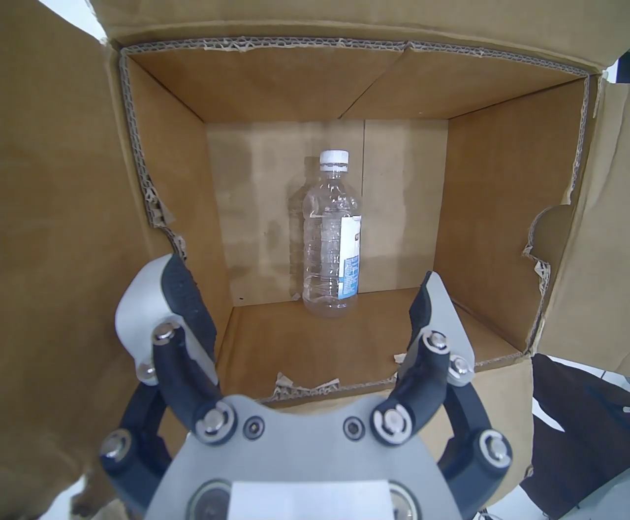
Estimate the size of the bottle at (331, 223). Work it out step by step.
Actual size ≈ 18.6 cm
Opposite edges: (331, 317), (332, 149)
Size in pixels = √((332 - 331)² + (317 - 149)²) = 168 px
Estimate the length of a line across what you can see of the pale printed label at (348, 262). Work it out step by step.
Actual size ≈ 9.1 cm
Opposite edges: (347, 297), (351, 216)
Size in pixels = √((351 - 347)² + (297 - 216)²) = 81 px
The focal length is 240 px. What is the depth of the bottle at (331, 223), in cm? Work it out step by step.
Distance = focal length · actual size / size in pixels = 240 · 18.6 / 168 = 26.6 cm
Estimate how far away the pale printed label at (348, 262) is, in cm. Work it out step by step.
Distance = focal length · actual size / size in pixels = 240 · 9.1 / 81 = 27.0 cm
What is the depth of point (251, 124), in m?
0.249
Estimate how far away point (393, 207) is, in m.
0.304
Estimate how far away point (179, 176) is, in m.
0.171
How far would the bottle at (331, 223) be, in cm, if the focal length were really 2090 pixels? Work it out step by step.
Distance = focal length · actual size / size in pixels = 2090 · 18.6 / 168 = 231.4 cm
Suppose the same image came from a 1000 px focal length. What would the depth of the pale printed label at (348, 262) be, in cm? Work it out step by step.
Distance = focal length · actual size / size in pixels = 1000 · 9.1 / 81 = 112.3 cm
